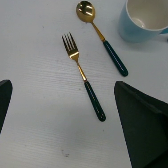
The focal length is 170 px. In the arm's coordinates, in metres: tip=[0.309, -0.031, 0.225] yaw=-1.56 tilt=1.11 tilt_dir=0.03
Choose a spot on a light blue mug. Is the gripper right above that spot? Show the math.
Light blue mug: pixel (149, 12)
Spot straight below the gripper: (69, 95)
Offset right in the image ≈ 0.156 m
Offset up in the image ≈ 0.157 m
Image right, in the arm's axes = (cos(yaw), sin(yaw)) = (cos(-1.56), sin(-1.56)) = (0.011, -1.000)
Image up, in the arm's axes = (-sin(yaw), cos(yaw)) = (1.000, 0.011)
Move = offset right × image right + offset up × image up = 0.156 × (0.011, -1.000) + 0.157 × (1.000, 0.011) = (0.159, -0.154) m
Target = tip + move = (0.309, -0.031) + (0.159, -0.154) = (0.468, -0.185) m
Length of the move = √(0.159² + (-0.154)²) = 0.221 m
Lined up (within 0.02 m)? 0.221 ≥ 0.02, so no
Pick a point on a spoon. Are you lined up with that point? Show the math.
Spoon: pixel (102, 39)
Spot straight below the gripper: (69, 95)
Offset right in the image ≈ 0.069 m
Offset up in the image ≈ 0.117 m
Image right, in the arm's axes = (cos(yaw), sin(yaw)) = (cos(-1.56), sin(-1.56)) = (0.011, -1.000)
Image up, in the arm's axes = (-sin(yaw), cos(yaw)) = (1.000, 0.011)
Move = offset right × image right + offset up × image up = 0.069 × (0.011, -1.000) + 0.117 × (1.000, 0.011) = (0.118, -0.068) m
Target = tip + move = (0.309, -0.031) + (0.118, -0.068) = (0.427, -0.099) m
Length of the move = √(0.118² + (-0.068)²) = 0.136 m
Lined up (within 0.02 m)? 0.136 ≥ 0.02, so no
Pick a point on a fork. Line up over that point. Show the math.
Fork: pixel (82, 74)
Spot straight below the gripper: (69, 95)
Offset right in the image ≈ 0.026 m
Offset up in the image ≈ 0.042 m
Image right, in the arm's axes = (cos(yaw), sin(yaw)) = (cos(-1.56), sin(-1.56)) = (0.011, -1.000)
Image up, in the arm's axes = (-sin(yaw), cos(yaw)) = (1.000, 0.011)
Move = offset right × image right + offset up × image up = 0.026 × (0.011, -1.000) + 0.042 × (1.000, 0.011) = (0.042, -0.026) m
Target = tip + move = (0.309, -0.031) + (0.042, -0.026) = (0.351, -0.057) m
Length of the move = √(0.042² + (-0.026)²) = 0.049 m
Lined up before the move (within 0.02 m)? 0.049 ≥ 0.02, so no
